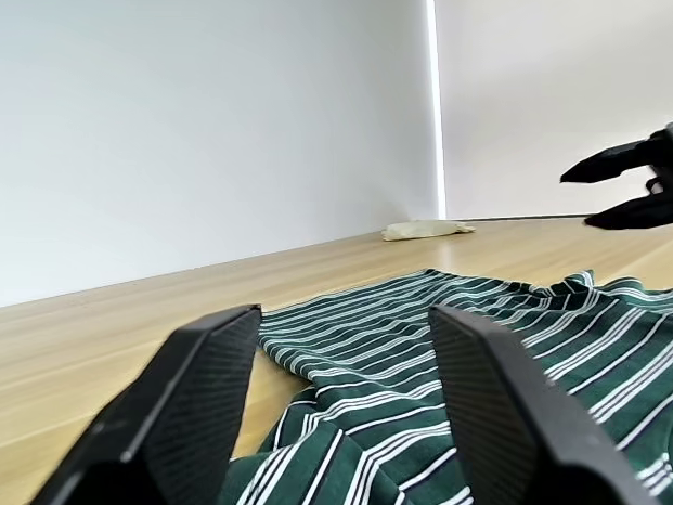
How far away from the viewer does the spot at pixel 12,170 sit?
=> 0.558 m
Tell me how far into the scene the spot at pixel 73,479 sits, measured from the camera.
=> 0.042 m
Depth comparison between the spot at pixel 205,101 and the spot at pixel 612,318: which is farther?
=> the spot at pixel 205,101
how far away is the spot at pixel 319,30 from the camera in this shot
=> 0.846 m
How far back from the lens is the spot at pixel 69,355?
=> 0.342 m
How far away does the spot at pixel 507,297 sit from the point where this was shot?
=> 0.360 m
